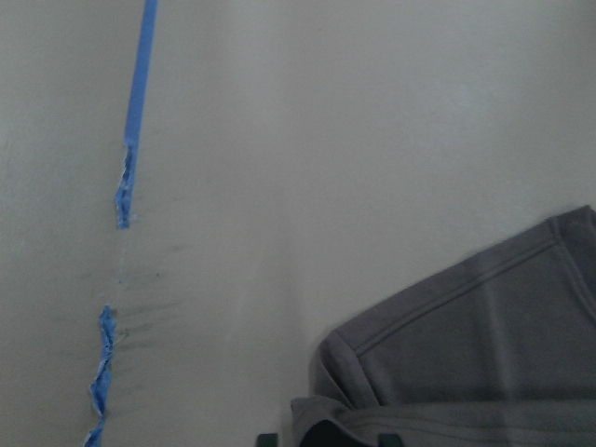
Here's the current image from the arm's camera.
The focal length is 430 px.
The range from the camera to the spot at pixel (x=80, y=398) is 21.8 cm.
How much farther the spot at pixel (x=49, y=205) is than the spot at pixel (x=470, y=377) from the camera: 4.4 cm.
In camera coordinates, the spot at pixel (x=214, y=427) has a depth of 21.1 cm.
